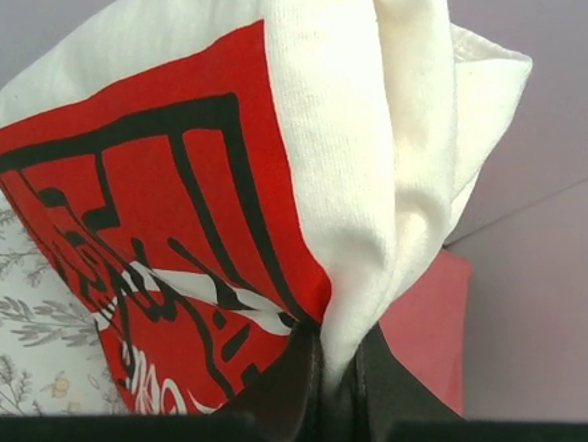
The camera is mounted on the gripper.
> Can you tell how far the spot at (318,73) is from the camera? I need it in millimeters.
Somewhere near 106mm.
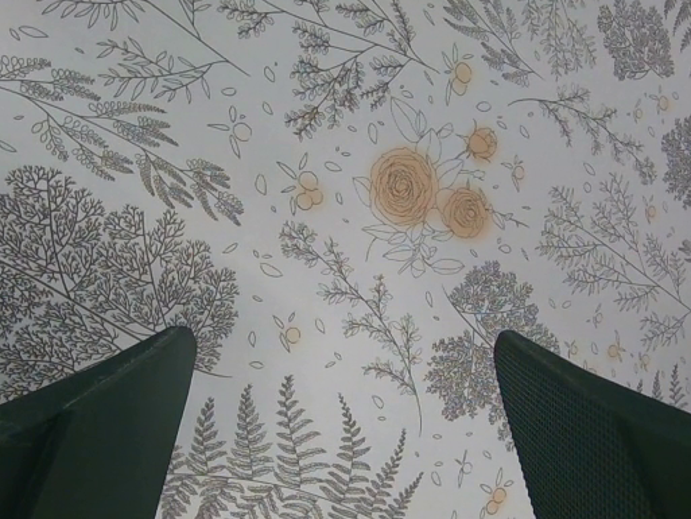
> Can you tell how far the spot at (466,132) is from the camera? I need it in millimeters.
Somewhere near 284mm.
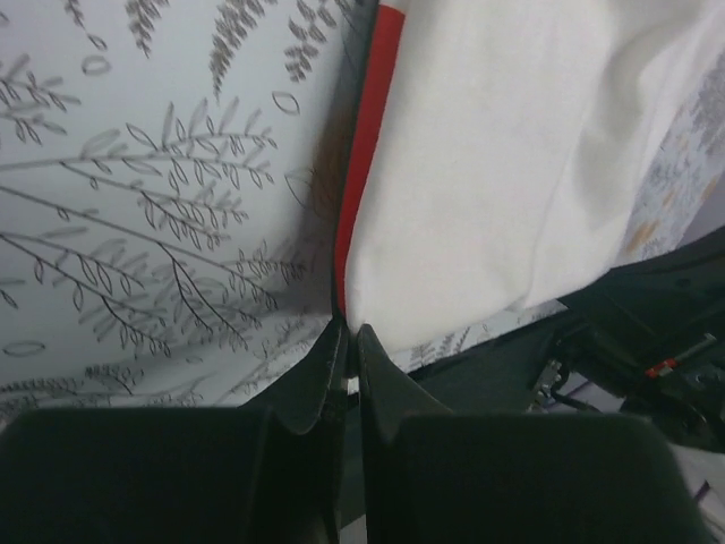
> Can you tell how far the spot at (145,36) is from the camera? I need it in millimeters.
Somewhere near 91mm.
